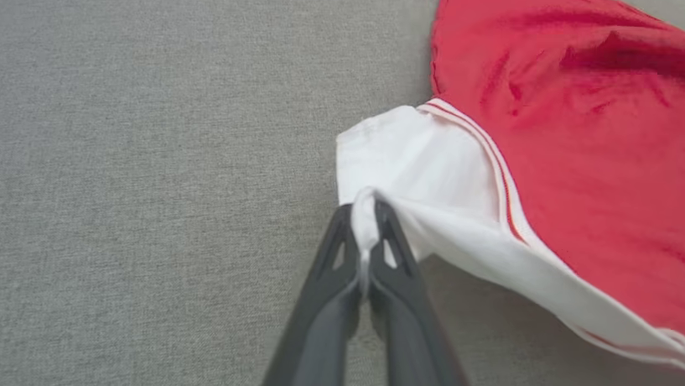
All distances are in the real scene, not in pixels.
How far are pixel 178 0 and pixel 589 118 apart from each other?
0.32 metres

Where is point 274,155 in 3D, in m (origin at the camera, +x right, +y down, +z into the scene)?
(-0.039, -0.022, 0.235)

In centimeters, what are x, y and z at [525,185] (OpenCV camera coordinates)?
(10.6, -0.5, 23.4)

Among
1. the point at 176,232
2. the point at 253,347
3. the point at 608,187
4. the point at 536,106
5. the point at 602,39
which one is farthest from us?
the point at 602,39

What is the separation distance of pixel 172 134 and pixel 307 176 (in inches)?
3.25

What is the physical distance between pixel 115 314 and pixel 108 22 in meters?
0.22

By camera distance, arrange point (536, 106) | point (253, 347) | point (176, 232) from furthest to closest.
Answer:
point (536, 106) > point (176, 232) > point (253, 347)

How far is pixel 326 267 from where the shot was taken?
83 mm

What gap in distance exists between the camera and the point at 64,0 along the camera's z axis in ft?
1.00

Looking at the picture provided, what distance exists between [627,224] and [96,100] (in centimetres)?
32.3

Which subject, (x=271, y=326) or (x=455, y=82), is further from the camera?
(x=455, y=82)

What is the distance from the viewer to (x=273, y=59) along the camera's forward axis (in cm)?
28.0

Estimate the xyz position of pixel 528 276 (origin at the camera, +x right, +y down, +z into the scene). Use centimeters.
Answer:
(5.8, 2.6, 12.7)

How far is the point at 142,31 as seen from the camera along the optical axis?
0.29 meters

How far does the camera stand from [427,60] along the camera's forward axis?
0.30 m

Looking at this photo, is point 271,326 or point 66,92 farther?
point 66,92

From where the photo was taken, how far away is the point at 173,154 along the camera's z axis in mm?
229

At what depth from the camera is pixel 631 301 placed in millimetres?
203

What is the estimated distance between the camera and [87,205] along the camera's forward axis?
0.682ft

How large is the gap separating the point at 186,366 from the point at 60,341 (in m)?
0.06

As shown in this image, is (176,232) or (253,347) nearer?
(253,347)

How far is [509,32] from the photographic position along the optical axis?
0.33 meters

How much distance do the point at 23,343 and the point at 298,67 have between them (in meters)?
0.21
